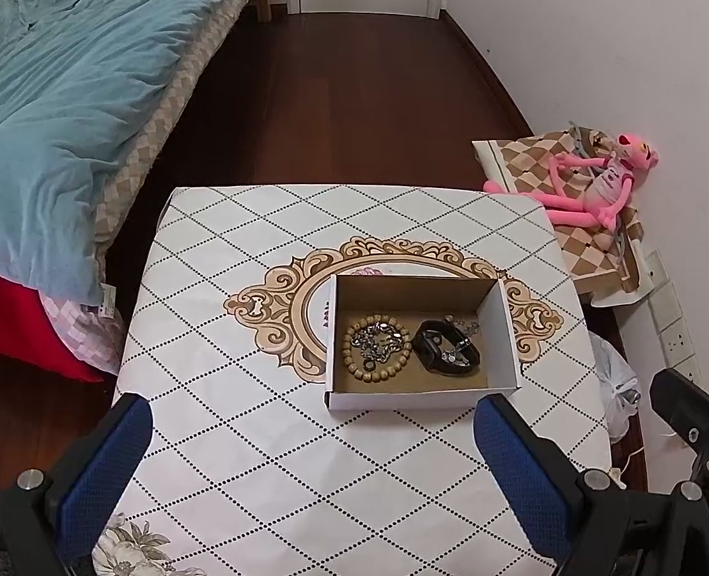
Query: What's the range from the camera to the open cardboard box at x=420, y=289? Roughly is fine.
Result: Maybe 16 inches.
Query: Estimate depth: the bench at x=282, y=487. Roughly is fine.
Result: It's roughly 13 inches from the lens.
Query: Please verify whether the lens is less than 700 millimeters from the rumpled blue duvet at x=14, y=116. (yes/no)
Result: Yes.
